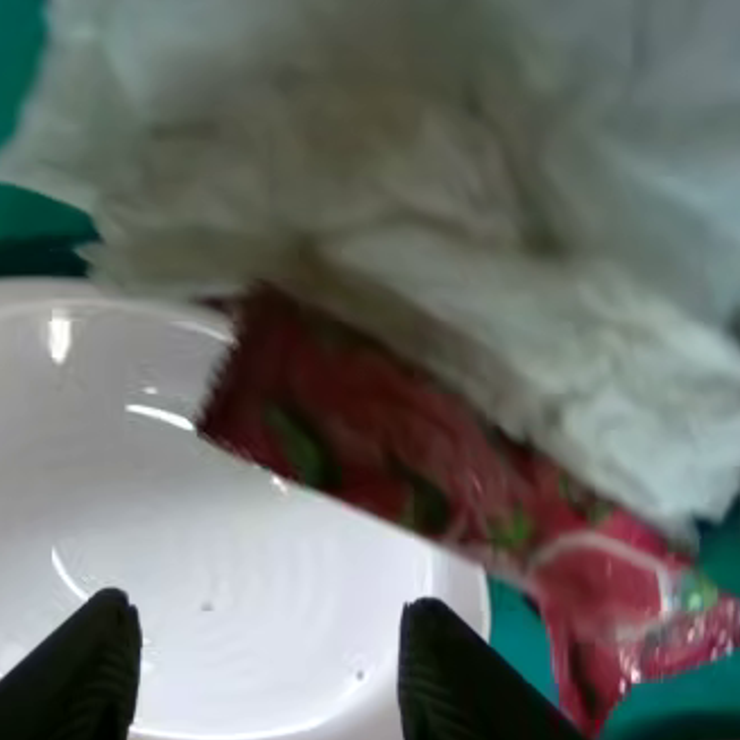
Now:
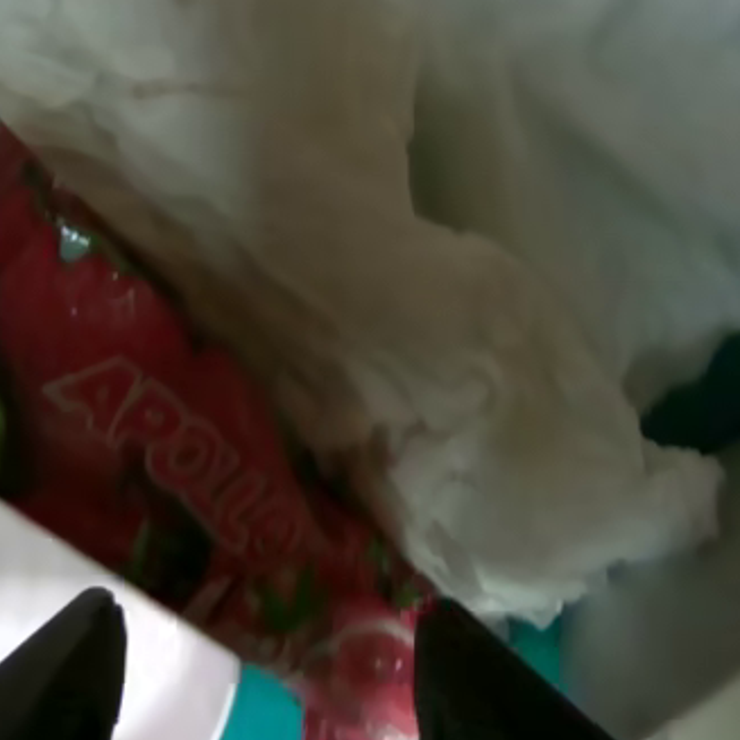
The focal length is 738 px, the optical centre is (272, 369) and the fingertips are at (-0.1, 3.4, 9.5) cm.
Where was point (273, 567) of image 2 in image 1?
[494, 507]
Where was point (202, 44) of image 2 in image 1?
[363, 192]
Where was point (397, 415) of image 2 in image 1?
[554, 389]
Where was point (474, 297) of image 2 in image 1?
[586, 299]
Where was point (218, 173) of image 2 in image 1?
[393, 270]
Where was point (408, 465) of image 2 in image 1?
[572, 420]
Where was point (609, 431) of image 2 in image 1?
[716, 360]
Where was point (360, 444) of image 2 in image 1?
[534, 414]
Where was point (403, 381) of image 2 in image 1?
[553, 364]
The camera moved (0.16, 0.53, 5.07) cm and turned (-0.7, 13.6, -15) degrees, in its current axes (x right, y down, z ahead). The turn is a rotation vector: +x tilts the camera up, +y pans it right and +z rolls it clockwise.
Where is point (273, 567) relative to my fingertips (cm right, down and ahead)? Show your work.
In image 1: (494, 507)
Lens distortion: small
Without the rotation = (494, 507) rotated by (0.7, -13.6, 15) degrees = (274, 521)
Disparity in y = 521 − 567 = -46 px
Pixels from centre = 521 − 369 = 152 px
Depth = (focal length × move down − pixels from centre × move ahead) / disparity = (738 × 0.53 − 152 × 5.07) / (-46) = (391.14 − 770.64) / (-46) = -379.5 / (-46) = 8.2 cm
Right of the camera = (x − centre x) × depth / focal length = (273 − 272) × 8.2 / 738 = 0.0 cm
Down from the camera = (y − centre y) × depth / focal length = (567 − 369) × 8.2 / 738 = 2.2 cm
From the fingertips = (right, down, depth) − fingertips = (0.0, 2.2, 8.2) − (-0.1, 3.4, 9.5) = (0.1, -1.2, -1.3) cm
Would the fingertips close on that exact spot? maybe
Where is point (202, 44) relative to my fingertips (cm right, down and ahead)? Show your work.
In image 1: (363, 192)
Lens distortion: small
Without the rotation = (363, 192) rotated by (0.7, -13.6, 15) degrees = (233, 191)
Disparity in y = 191 − 44 = 147 px
Pixels from centre = 191 − 369 = -178 px
Depth = (focal length × move down − pixels from centre × move ahead) / disparity = (738 × 0.53 − (-178) × 5.07) / 147 = (391.14 − (-902.46)) / 147 = 1293.6 / 147 = 8.8 cm
Right of the camera = (x − centre x) × depth / focal length = (202 − 272) × 8.8 / 738 = -0.8 cm
Down from the camera = (y − centre y) × depth / focal length = (44 − 369) × 8.8 / 738 = -3.9 cm
From the fingertips = (right, down, depth) − fingertips = (-0.8, -3.9, 8.8) − (-0.1, 3.4, 9.5) = (-0.7, -7.3, -0.7) cm
Would the fingertips close on that exact spot? no
